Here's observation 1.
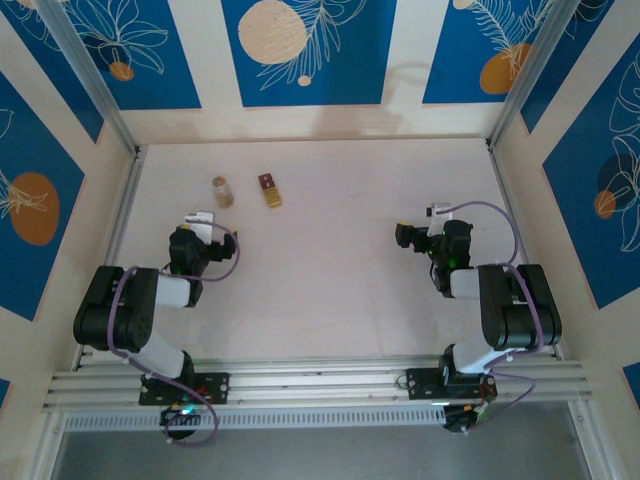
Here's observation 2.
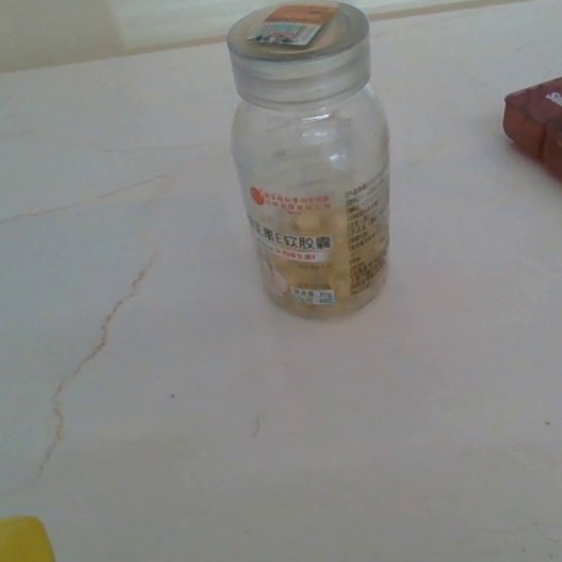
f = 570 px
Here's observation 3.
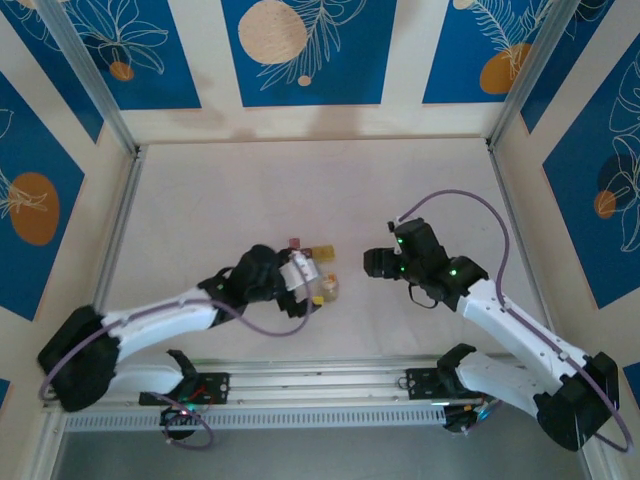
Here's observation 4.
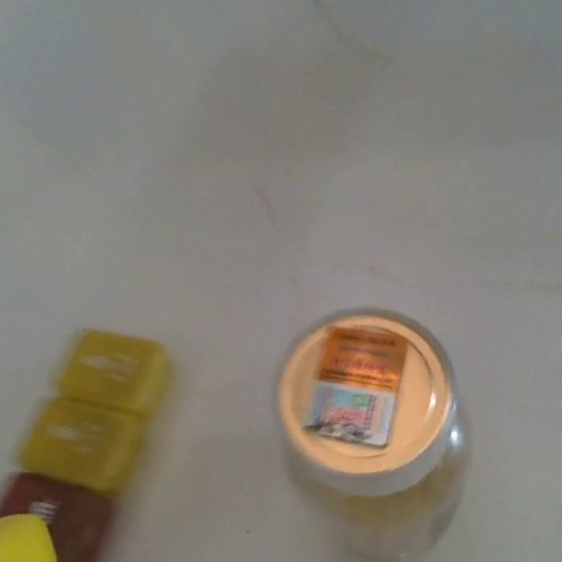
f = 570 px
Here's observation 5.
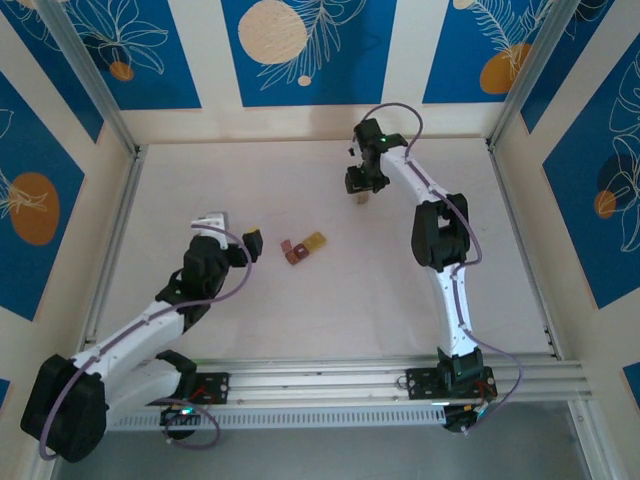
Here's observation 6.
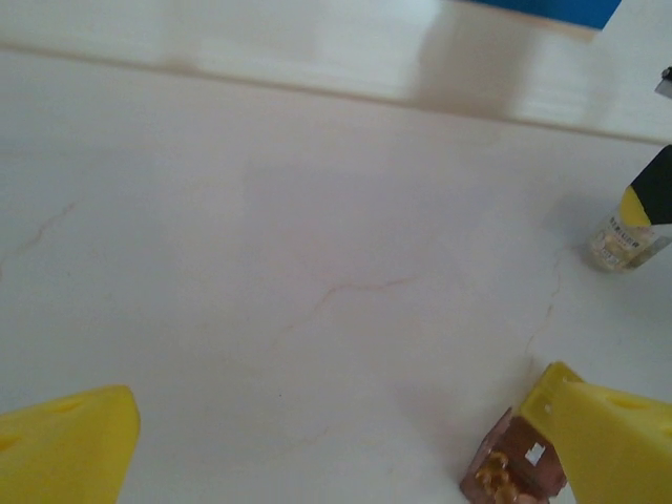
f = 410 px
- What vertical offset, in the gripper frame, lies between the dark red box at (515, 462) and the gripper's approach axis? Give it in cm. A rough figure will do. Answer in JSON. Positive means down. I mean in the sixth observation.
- {"down_cm": 13}
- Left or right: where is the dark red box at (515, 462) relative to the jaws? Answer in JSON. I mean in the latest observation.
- {"answer": "right"}
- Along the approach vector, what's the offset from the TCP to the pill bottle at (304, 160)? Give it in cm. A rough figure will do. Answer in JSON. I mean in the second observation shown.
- {"answer_cm": 10}
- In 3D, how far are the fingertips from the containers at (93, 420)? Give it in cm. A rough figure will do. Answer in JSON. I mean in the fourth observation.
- {"answer_cm": 14}
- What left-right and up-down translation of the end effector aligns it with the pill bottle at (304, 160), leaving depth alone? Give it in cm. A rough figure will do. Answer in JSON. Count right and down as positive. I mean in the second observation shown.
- {"right_cm": -1, "down_cm": -5}
